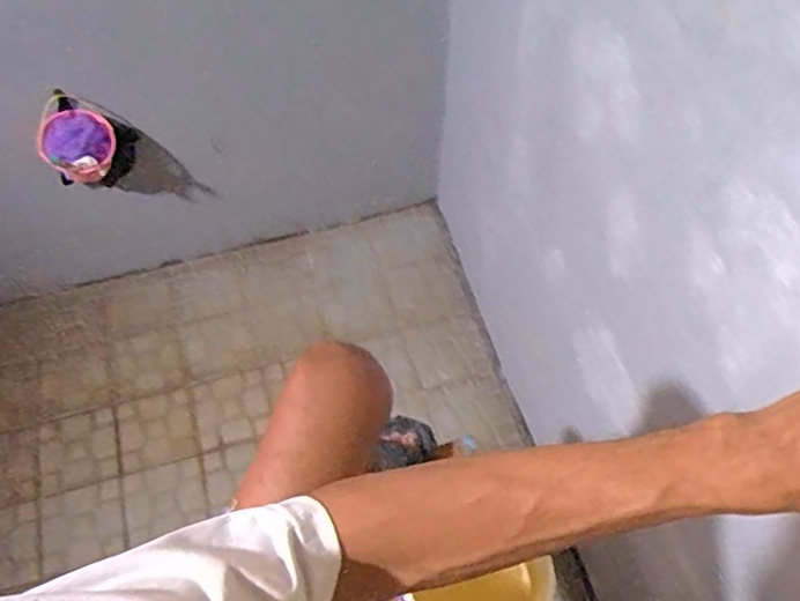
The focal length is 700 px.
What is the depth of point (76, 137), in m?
1.53
